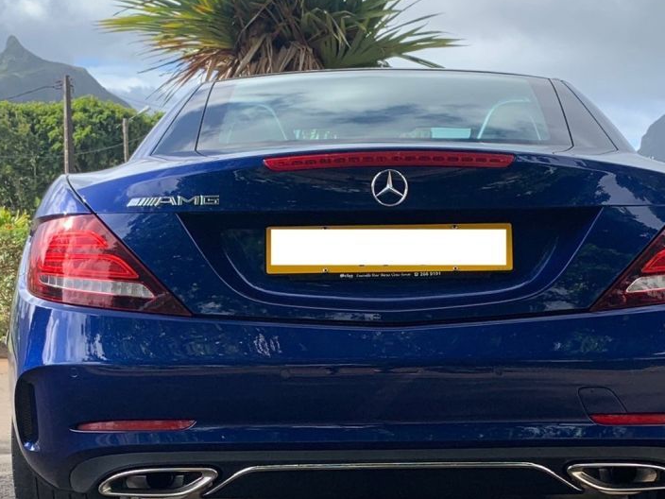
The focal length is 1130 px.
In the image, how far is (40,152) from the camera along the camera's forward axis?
68636mm

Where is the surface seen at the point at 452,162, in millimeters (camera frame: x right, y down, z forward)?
(273, -198, 2569)

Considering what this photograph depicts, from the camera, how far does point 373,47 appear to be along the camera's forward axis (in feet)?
41.9

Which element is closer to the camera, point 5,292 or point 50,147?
point 5,292

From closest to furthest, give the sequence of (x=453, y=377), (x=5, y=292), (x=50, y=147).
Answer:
(x=453, y=377)
(x=5, y=292)
(x=50, y=147)

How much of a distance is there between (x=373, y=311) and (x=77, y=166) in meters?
68.5

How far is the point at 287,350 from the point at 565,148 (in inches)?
35.4

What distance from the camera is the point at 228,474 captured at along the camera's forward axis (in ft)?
8.50

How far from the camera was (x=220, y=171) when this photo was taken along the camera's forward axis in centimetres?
262

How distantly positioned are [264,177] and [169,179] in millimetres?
228

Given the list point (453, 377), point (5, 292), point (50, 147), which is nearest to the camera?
point (453, 377)

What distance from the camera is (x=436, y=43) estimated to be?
42.2 ft

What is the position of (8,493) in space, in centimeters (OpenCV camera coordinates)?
(-118, 89, 416)

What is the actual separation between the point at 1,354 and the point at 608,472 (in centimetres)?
843

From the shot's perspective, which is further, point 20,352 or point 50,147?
point 50,147

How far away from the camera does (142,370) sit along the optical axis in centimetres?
251

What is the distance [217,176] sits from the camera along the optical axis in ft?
8.57

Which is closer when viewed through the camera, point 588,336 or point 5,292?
point 588,336

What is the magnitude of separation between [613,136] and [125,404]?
5.15 ft

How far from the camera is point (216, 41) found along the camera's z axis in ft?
40.9

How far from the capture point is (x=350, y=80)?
3603mm

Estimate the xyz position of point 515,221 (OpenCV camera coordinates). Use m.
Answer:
(0.42, -0.06, 2.57)

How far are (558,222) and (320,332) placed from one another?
60cm
